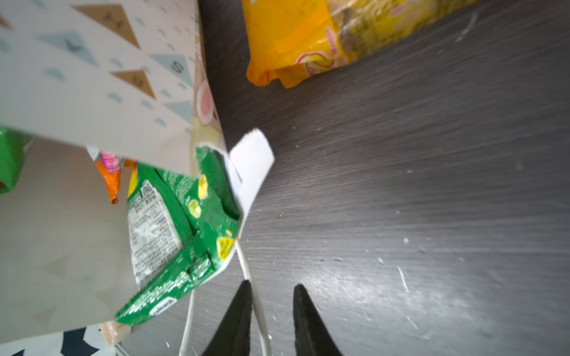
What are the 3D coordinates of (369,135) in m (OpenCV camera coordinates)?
(0.064, -0.027, 0.132)

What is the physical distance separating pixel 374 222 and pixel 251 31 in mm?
140

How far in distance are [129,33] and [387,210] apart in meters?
0.158

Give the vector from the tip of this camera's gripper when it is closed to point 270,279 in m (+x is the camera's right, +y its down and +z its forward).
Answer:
(-0.001, 0.043, 0.105)

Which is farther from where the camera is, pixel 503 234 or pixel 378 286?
pixel 378 286

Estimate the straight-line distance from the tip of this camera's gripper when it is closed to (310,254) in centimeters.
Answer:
8.2

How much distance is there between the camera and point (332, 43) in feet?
0.320

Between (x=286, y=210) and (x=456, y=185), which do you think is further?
(x=286, y=210)

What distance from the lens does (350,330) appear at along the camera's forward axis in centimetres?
15.5

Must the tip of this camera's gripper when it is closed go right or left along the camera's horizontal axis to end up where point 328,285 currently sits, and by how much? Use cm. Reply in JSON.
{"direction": "right", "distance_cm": 4.7}

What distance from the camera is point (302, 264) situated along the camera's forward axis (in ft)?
0.572

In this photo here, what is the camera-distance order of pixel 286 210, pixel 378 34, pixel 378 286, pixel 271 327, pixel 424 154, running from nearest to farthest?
1. pixel 378 34
2. pixel 424 154
3. pixel 378 286
4. pixel 286 210
5. pixel 271 327

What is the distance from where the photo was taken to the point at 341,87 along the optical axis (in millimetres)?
139

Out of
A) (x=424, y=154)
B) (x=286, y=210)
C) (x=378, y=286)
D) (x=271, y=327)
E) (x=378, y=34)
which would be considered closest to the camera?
(x=378, y=34)

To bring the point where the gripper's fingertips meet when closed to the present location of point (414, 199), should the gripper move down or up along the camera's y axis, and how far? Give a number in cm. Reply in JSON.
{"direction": "up", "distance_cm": 3.9}

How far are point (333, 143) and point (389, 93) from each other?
0.044 meters

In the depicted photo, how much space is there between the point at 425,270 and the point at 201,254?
0.456 ft

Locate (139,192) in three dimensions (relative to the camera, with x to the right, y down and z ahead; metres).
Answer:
(-0.110, 0.010, 0.167)

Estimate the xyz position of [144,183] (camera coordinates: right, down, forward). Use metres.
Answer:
(-0.105, 0.003, 0.166)

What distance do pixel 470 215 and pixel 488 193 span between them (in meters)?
0.013

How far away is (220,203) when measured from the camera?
0.340 ft

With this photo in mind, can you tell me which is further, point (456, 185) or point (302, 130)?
point (302, 130)

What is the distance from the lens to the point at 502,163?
0.099m

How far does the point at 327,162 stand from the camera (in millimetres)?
151

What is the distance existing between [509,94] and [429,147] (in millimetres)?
36

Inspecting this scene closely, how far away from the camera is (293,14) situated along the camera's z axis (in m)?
0.100

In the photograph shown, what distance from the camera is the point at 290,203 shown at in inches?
6.89
